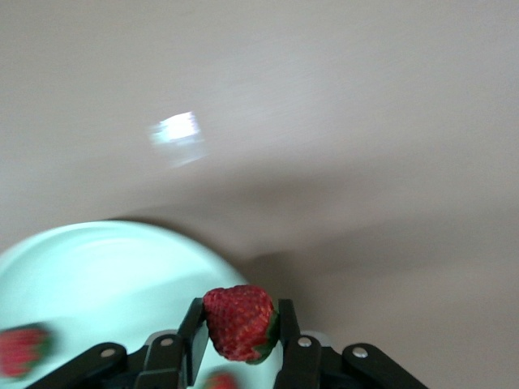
If the photo were rotated a quarter turn counterclockwise, would the plate at (103, 281) end up nearer the top or bottom?
bottom
If you guide a person facing the camera toward the plate at (103, 281) by clock directions, with 12 straight ahead, is it closer to 9 o'clock or 3 o'clock?
3 o'clock
